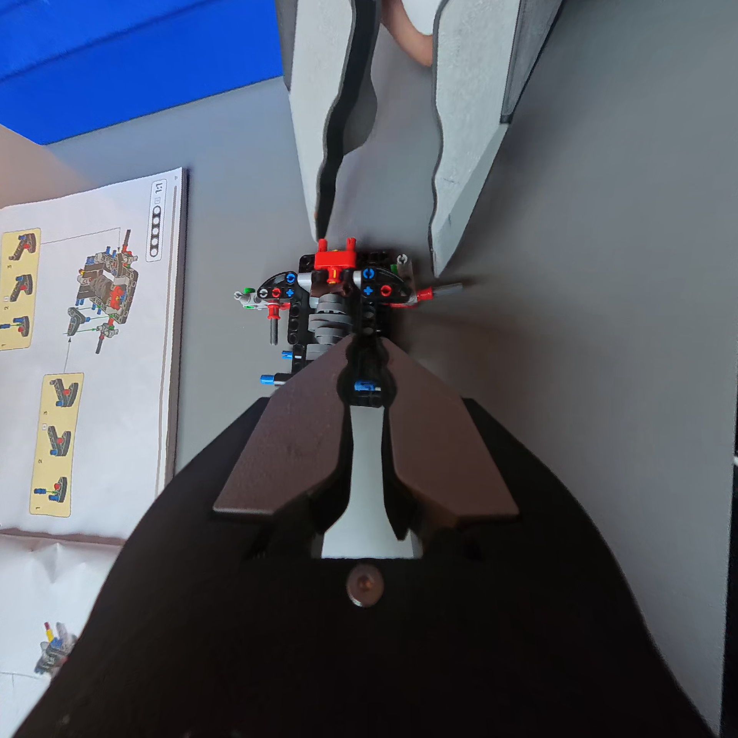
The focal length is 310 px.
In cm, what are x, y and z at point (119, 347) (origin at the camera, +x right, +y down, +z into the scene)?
(-17.8, -1.5, 22.1)

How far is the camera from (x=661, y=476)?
0.14 m

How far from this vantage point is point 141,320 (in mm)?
218

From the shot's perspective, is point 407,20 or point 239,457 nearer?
point 239,457

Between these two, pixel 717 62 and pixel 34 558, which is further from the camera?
pixel 34 558

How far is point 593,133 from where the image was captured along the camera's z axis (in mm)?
164

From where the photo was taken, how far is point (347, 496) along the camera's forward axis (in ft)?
0.25

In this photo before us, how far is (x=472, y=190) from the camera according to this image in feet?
0.42

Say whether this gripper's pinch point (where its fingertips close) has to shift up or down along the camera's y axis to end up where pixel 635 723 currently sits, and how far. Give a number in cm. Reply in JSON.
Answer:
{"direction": "down", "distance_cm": 5.8}

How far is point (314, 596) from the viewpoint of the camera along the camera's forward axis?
4.9 cm

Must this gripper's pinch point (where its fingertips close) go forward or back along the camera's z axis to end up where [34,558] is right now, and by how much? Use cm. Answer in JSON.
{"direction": "forward", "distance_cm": 5.2}

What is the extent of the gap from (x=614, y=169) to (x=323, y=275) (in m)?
0.16

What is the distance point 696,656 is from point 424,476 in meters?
0.17

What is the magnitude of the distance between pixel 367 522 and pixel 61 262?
1.004ft

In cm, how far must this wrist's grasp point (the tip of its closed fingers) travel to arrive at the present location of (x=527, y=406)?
8.8

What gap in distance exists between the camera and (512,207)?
6.70 inches

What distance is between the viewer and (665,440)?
0.14 m

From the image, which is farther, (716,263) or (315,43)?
(716,263)

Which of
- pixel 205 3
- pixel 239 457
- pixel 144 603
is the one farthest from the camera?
pixel 205 3

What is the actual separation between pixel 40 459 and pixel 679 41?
1.531 ft

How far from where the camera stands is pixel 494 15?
9.7 centimetres

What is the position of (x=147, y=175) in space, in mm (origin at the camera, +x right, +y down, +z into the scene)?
(-170, -149, 238)

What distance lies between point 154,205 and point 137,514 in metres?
0.22

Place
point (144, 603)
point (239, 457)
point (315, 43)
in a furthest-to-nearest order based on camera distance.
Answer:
point (315, 43), point (239, 457), point (144, 603)

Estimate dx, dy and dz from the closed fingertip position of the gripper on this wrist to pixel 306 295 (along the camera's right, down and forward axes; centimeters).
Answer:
(-3.4, -2.5, 1.7)

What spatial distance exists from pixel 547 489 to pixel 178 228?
0.863 feet

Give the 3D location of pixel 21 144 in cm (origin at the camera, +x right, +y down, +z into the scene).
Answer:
(-31.6, -20.4, 28.1)
